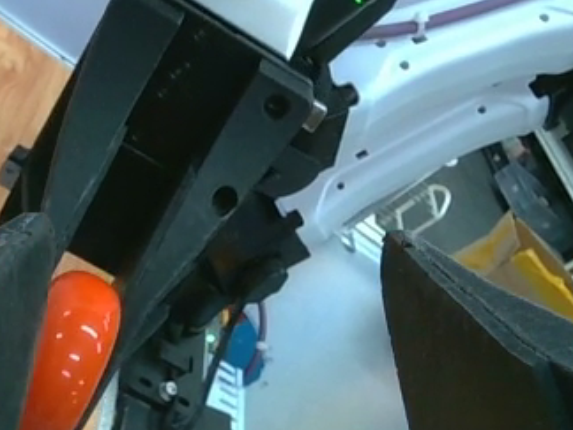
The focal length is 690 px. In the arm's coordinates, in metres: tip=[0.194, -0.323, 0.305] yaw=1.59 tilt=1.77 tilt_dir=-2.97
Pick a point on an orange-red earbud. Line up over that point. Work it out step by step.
Orange-red earbud: pixel (84, 301)
Going straight down, the gripper lands at: (107, 328)
Error right in the picture ≈ -0.008 m
Error up in the picture ≈ 0.003 m
Picture right, in the arm's axes = (cos(yaw), sin(yaw)) = (cos(1.59), sin(1.59)) = (-0.019, 1.000)
Picture up, in the arm's axes = (-sin(yaw), cos(yaw)) = (-1.000, -0.019)
Move = error right × picture right + error up × picture up = -0.008 × (-0.019, 1.000) + 0.003 × (-1.000, -0.019) = (-0.003, -0.008) m
Goal = tip + move = (0.194, -0.323) + (-0.003, -0.008) = (0.191, -0.331) m
Distance to move = √((-0.003)² + (-0.008)²) = 0.009 m
Lined up to begin with (within 0.02 m)? 0.009 < 0.02, so yes
